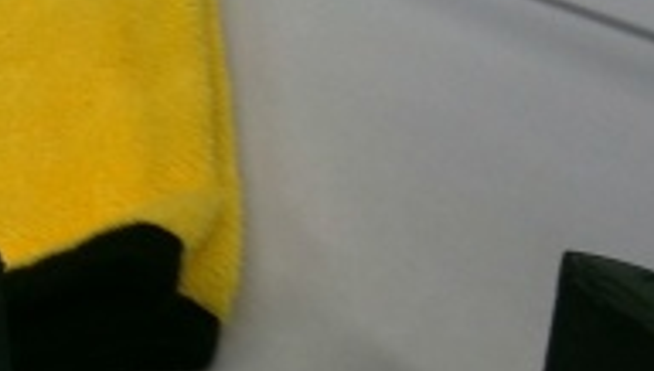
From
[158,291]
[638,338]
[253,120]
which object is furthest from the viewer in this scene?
[253,120]

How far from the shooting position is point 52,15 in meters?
0.21

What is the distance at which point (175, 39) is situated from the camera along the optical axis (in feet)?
0.62

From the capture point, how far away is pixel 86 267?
144 mm

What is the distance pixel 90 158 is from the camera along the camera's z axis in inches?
6.82

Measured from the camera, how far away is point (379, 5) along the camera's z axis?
0.688 ft

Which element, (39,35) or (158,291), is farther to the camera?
(39,35)

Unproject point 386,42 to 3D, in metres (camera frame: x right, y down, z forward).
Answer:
(0.014, -0.037, 0.201)

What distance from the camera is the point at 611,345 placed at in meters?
0.09

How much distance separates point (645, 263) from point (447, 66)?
0.220 ft

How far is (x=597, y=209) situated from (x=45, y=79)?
13.7 cm

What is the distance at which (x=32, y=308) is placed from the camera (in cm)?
14.4

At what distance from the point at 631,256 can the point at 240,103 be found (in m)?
0.10

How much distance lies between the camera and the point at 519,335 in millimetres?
148

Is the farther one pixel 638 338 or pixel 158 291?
pixel 158 291

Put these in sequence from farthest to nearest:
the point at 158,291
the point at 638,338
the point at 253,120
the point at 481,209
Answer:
the point at 253,120
the point at 481,209
the point at 158,291
the point at 638,338

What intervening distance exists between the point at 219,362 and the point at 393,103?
78 millimetres

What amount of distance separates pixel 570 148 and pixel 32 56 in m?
0.14

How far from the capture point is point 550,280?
15.5cm

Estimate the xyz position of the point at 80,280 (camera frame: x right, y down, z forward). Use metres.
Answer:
(-0.050, 0.019, 0.144)

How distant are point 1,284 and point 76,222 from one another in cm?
7.9

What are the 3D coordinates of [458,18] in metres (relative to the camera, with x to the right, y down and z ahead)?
(0.033, -0.043, 0.203)

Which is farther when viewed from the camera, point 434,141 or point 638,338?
point 434,141
